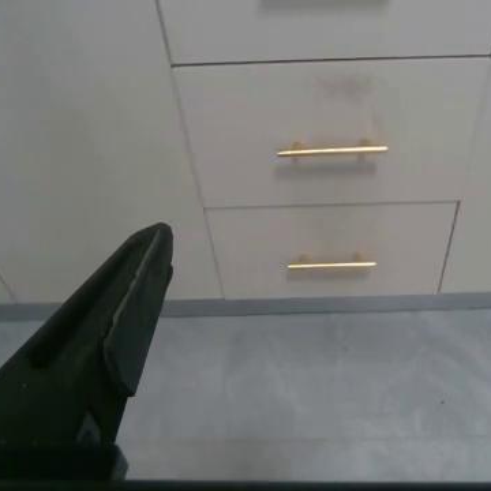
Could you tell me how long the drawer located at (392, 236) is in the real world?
approx. 409 mm
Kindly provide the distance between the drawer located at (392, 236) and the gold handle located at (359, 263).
approx. 75 mm
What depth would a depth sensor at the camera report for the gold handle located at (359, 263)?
approx. 792 mm
